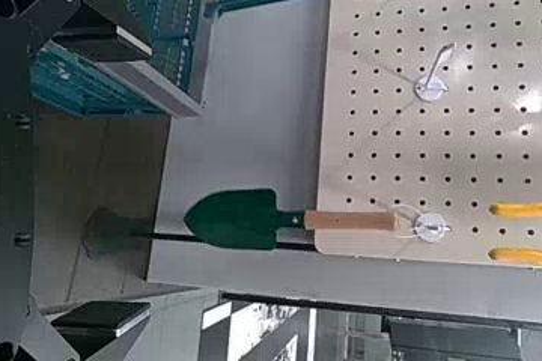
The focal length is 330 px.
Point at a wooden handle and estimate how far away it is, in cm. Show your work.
Pixel: (318, 220)
Opposite edges: (304, 220), (396, 221)
Size in the image = sqrt((396 - 304)^2 + (221 - 220)^2) = 92 px
Physical size ≈ 8.7 cm
Distance = focal length * physical size / size in the image = 330 * 8.7 / 92 = 31.2 cm
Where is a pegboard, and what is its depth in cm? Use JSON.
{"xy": [520, 139], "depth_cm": 37.8}
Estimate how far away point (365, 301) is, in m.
0.412
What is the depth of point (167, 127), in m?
0.522
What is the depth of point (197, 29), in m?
0.356
